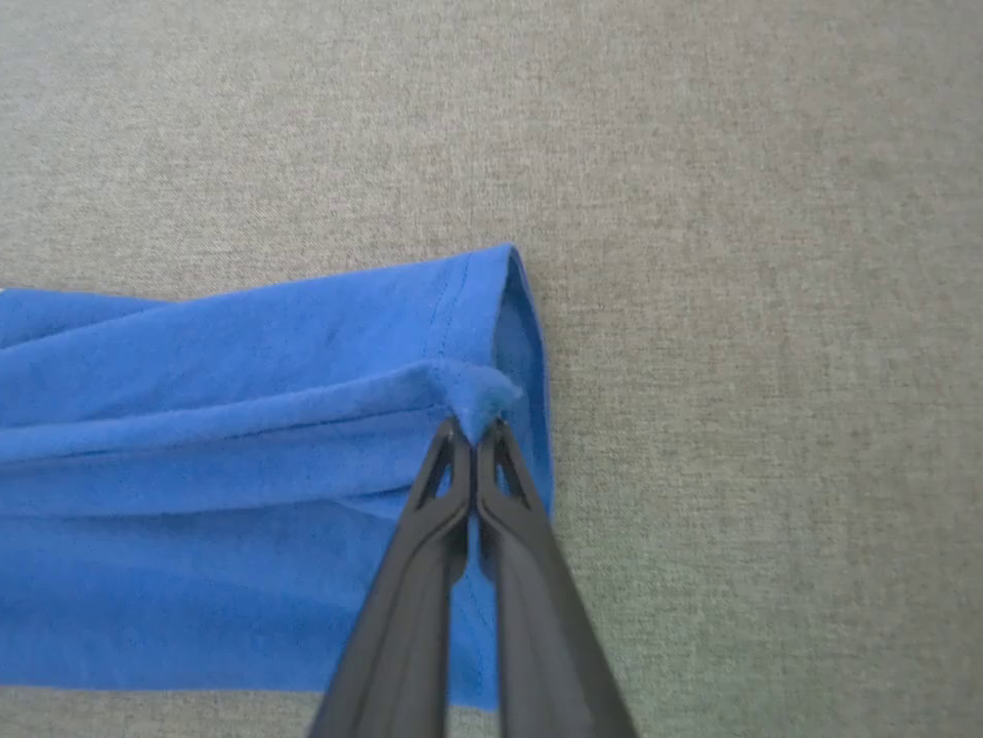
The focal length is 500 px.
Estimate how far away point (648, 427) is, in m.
0.141
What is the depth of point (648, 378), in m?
0.145
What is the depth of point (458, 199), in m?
0.167
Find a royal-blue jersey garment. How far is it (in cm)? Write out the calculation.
Pixel: (120, 467)
Edge pixels: (174, 304), (193, 688)
Size in pixels = sqrt((193 - 174)^2 + (688 - 304)^2) = 384 px
True size: about 10.7 cm
Distance from the camera = focal length * true size / size in pixels = 500 * 10.7 / 384 = 13.9 cm
